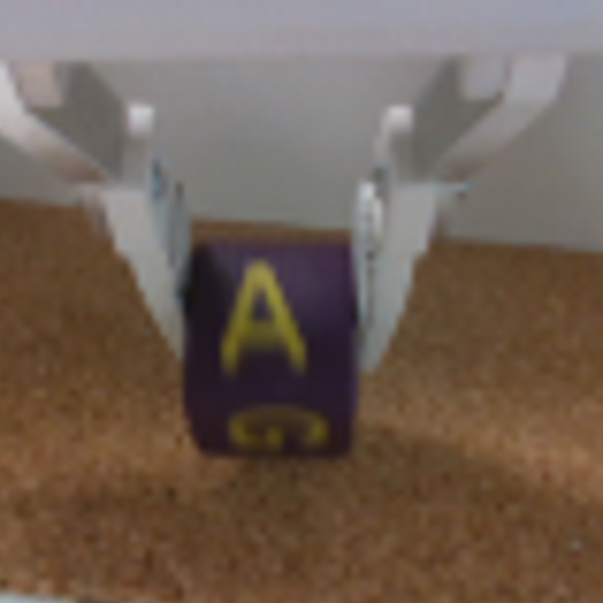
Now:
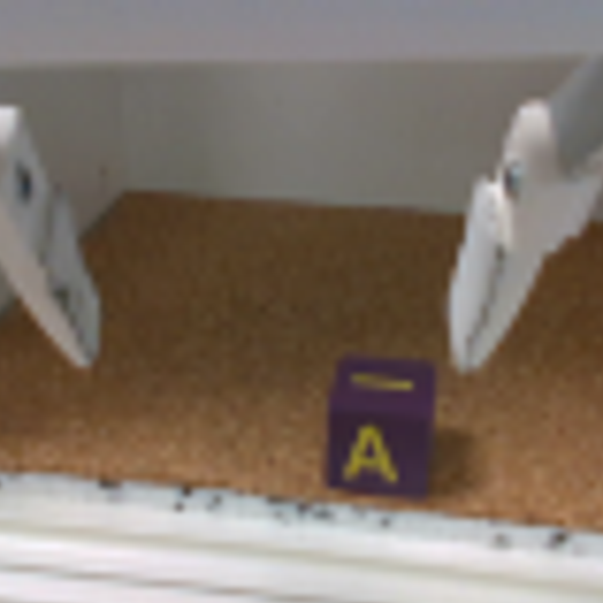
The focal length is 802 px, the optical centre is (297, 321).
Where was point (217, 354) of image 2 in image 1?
[27, 378]
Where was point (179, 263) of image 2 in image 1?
out of view
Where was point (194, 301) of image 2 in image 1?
[5, 311]
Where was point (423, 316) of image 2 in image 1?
hidden
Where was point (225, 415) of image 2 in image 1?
[23, 465]
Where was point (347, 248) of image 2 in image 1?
hidden
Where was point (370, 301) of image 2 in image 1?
hidden
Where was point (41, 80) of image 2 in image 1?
out of view
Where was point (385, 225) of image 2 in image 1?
[275, 238]
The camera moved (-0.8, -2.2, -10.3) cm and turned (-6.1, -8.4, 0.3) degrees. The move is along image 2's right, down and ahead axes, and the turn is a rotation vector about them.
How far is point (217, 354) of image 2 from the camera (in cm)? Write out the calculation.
Match in image 1: (27, 378)
Lens distortion: small
With the camera's turn undone = (27, 378) rotated by (6.1, 8.4, -0.3) degrees = (153, 293)
Parallax in x = 153 - 217 = -64 px
Pixels from centre = 153 - 297 = -144 px
Depth = (focal length · move right - pixels from centre · move ahead) / parallax = (802 · (-0.8) - (-144) · (-10.3)) / (-64) = (-641.6 - 1483.2) / (-64) = -2124.8 / (-64) = 33.2 cm
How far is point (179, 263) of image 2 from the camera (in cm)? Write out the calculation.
Match in image 1: out of view, so can't triangulate
Depth by eye ≈ 41.2 cm
